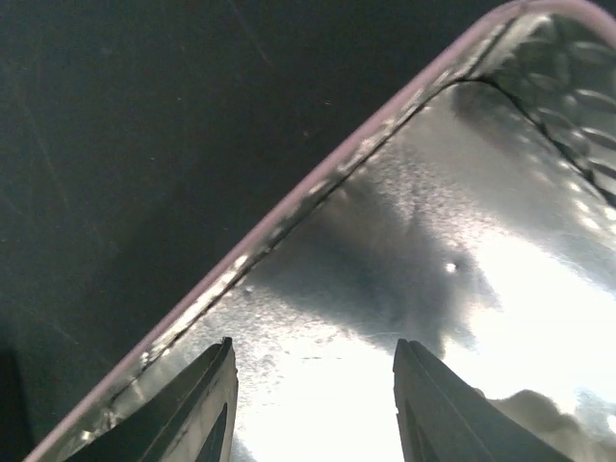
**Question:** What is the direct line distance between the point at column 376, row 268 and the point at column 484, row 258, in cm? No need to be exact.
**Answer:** 3 centimetres.

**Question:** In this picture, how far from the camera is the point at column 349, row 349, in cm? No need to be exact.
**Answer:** 12 centimetres.

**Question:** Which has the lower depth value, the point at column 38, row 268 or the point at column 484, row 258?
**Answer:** The point at column 484, row 258.

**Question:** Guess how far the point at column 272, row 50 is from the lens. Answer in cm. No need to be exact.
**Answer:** 11 centimetres.

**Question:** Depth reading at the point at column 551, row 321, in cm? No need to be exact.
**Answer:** 11 centimetres.

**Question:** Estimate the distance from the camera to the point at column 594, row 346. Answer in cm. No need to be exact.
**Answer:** 10 centimetres.

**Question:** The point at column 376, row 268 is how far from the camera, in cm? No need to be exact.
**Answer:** 11 centimetres.

